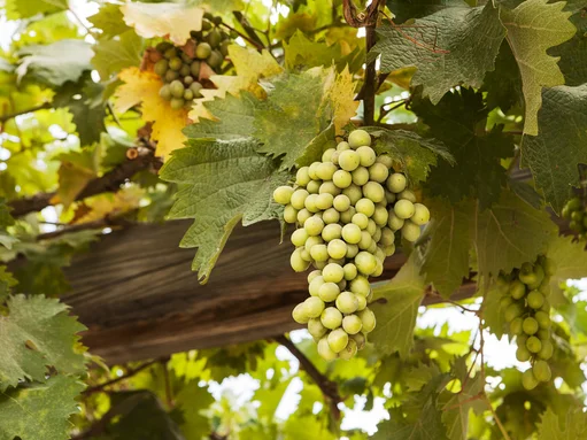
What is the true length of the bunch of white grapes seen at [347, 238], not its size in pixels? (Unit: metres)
0.20 metres
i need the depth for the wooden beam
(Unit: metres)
1.67 metres
